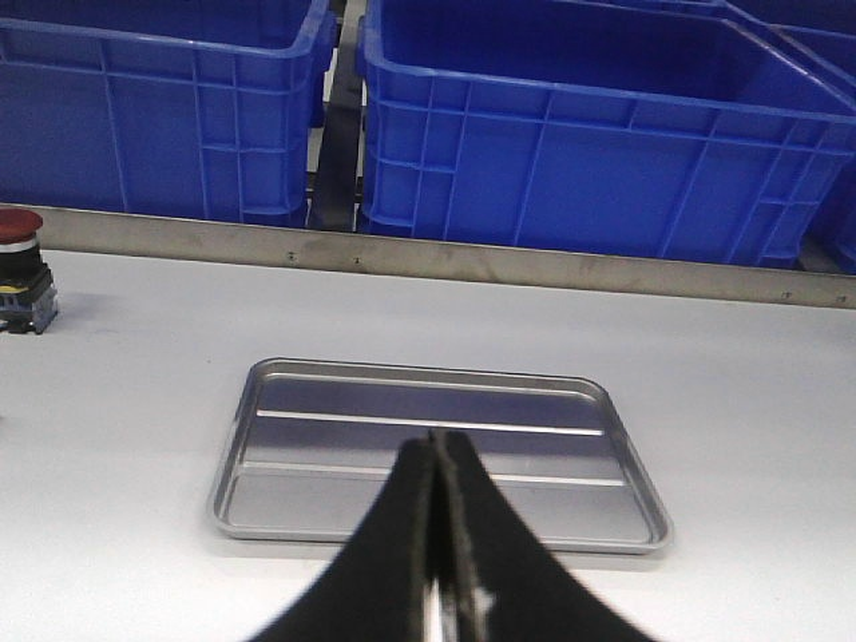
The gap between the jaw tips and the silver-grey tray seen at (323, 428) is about 28.6 cm.
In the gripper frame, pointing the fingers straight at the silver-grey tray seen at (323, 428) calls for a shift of 6.5 cm left and 13.5 cm down.
